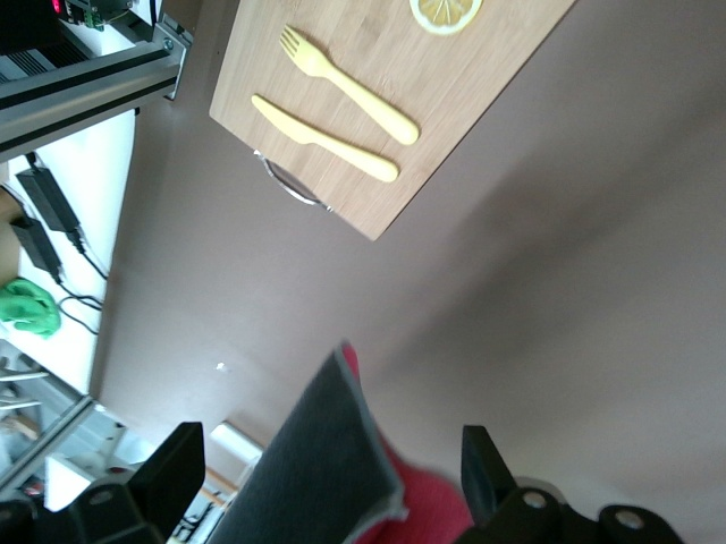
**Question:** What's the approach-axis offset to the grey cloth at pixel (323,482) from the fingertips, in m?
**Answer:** ~0.049 m.

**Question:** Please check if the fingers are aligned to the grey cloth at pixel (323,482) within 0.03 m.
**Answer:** No.

